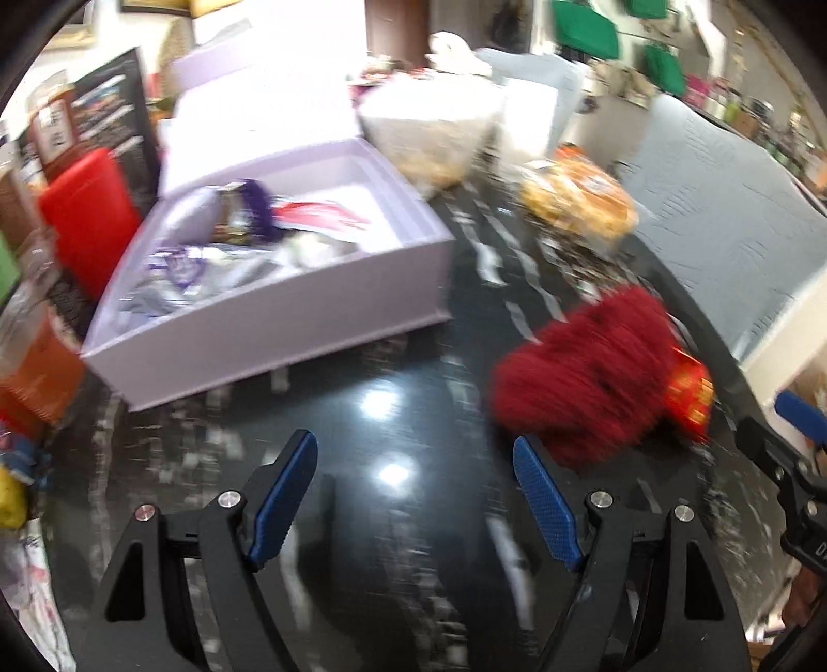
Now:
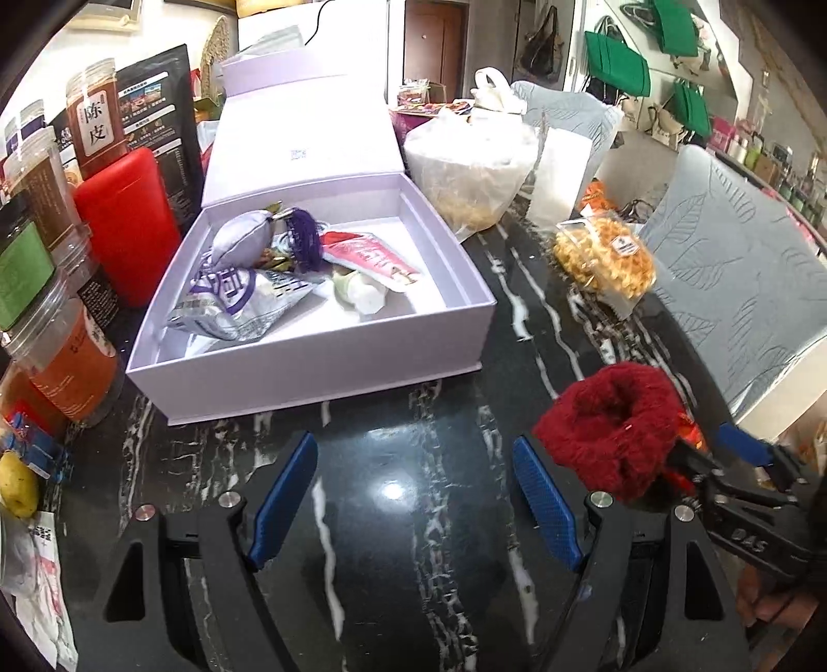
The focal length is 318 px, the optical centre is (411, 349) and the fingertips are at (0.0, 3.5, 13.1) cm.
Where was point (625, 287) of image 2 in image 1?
[601, 225]
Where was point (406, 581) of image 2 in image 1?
[370, 559]
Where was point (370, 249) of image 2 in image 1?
[325, 211]
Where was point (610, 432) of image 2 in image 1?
[597, 372]
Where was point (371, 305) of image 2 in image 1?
[324, 260]
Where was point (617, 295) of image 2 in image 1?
[594, 235]
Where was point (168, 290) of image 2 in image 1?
[124, 276]
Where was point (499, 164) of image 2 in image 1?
[455, 116]
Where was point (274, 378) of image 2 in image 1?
[229, 346]
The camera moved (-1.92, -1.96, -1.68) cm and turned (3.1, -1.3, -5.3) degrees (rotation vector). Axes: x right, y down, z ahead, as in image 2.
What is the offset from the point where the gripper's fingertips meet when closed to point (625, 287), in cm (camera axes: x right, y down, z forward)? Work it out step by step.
In image 1: (601, 225)
Lens distortion: too large to triangulate
Depth by eye: about 23.4 cm
Right of the camera: about 19.2 cm
Down from the camera: about -5.6 cm
Offset = (right, down, depth) - fingertips = (19.2, -5.6, 23.4) - (0.0, 3.5, 13.1) = (19.2, -9.1, 10.3) cm
Between the fingers? no
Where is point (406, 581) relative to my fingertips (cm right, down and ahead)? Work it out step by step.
In image 1: (370, 559)
Lens distortion: too large to triangulate
Depth by eye: about 12.7 cm
Right of the camera: about -0.3 cm
Down from the camera: about 11.5 cm
Offset = (right, down, depth) - fingertips = (-0.3, 11.5, 12.7) - (0.0, 3.5, 13.1) = (-0.3, 8.0, -0.4) cm
Between the fingers? no
